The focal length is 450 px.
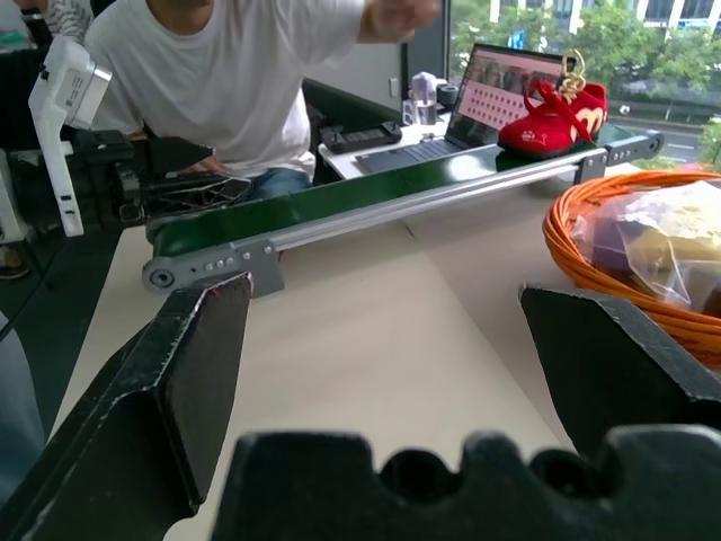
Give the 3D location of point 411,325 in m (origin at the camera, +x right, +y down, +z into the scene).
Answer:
(0.048, 0.045, 0.377)

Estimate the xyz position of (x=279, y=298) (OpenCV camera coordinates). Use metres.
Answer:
(-0.069, 0.025, 0.409)

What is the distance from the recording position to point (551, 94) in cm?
48.2

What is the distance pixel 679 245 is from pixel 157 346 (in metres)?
0.321

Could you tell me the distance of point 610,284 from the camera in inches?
11.32

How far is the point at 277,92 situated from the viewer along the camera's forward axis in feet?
2.795

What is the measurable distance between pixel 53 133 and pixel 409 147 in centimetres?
65.5

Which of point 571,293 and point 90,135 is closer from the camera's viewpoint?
point 571,293

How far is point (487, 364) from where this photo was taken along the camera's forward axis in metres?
0.332

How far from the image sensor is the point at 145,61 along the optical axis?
77.3cm

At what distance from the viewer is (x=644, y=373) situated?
0.213 ft

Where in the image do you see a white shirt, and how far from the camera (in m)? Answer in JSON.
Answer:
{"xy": [224, 67], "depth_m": 0.805}

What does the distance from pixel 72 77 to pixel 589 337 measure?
0.285 meters

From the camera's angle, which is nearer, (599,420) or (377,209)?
(599,420)

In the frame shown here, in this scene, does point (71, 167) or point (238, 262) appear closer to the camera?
point (71, 167)

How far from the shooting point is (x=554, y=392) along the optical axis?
91mm

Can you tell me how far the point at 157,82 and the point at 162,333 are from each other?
863 millimetres

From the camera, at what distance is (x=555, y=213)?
13.99 inches
